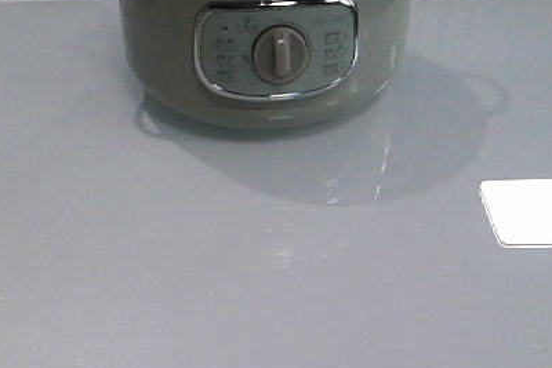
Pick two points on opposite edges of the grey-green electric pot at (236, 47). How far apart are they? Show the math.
True span ≈ 22.7 cm
Opposite edges: (126, 48), (402, 48)
Span in pixels = 402 - 126 = 276 px
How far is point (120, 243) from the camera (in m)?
0.485
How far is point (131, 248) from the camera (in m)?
0.481
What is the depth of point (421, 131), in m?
0.574
